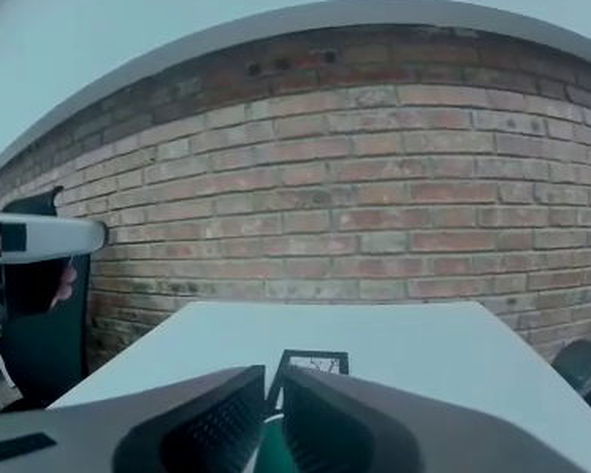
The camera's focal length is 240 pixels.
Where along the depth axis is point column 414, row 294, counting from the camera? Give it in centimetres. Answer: 57
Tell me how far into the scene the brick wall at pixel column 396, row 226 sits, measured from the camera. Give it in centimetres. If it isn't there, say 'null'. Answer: 55
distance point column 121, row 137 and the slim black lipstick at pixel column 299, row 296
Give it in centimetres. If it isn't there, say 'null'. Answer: null
